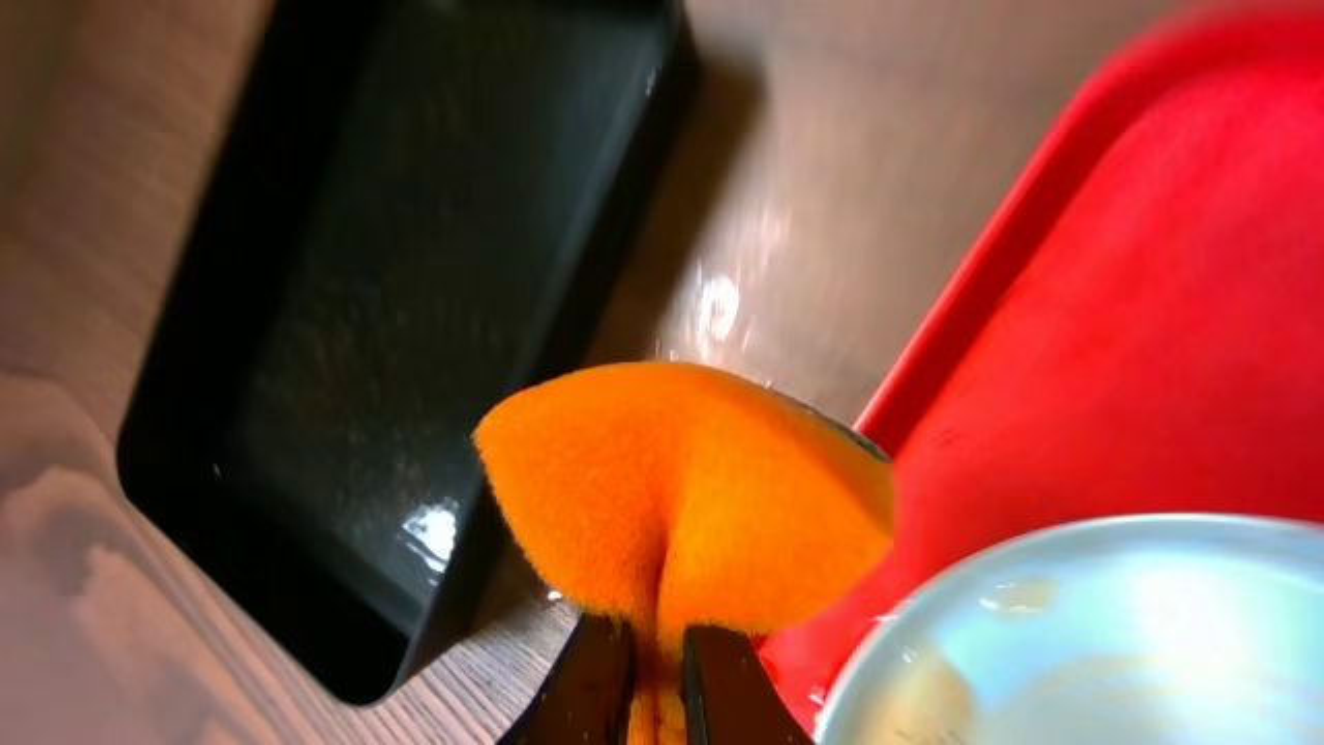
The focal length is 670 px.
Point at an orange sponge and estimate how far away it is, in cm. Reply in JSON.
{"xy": [696, 503], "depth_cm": 8.5}
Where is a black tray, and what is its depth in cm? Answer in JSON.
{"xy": [452, 131], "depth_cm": 27.6}
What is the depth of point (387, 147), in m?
0.291
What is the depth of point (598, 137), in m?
0.246
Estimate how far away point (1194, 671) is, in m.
0.162
